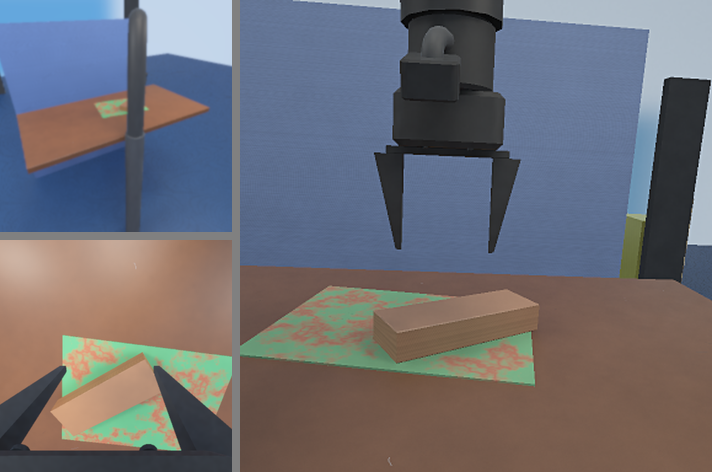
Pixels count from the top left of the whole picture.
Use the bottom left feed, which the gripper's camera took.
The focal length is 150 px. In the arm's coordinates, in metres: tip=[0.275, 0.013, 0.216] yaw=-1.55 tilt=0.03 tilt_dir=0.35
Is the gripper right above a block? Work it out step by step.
Block: at (107, 395)
Going straight down, the gripper lands at: (116, 334)
Error right in the picture ≈ -0.015 m
Error up in the picture ≈ -0.087 m
Picture right, in the arm's axes = (cos(yaw), sin(yaw)) = (cos(-1.55), sin(-1.55)) = (0.021, -1.000)
Picture up, in the arm's axes = (-sin(yaw), cos(yaw)) = (1.000, 0.021)
Move = error right × picture right + error up × picture up = -0.015 × (0.021, -1.000) + (-0.087) × (1.000, 0.021) = (-0.087, 0.013) m
Goal = tip + move = (0.275, 0.013) + (-0.087, 0.013) = (0.188, 0.026) m
Distance to move = √((-0.087)² + 0.013²) = 0.088 m
Lined up (within 0.02 m)? 0.088 ≥ 0.02, so no
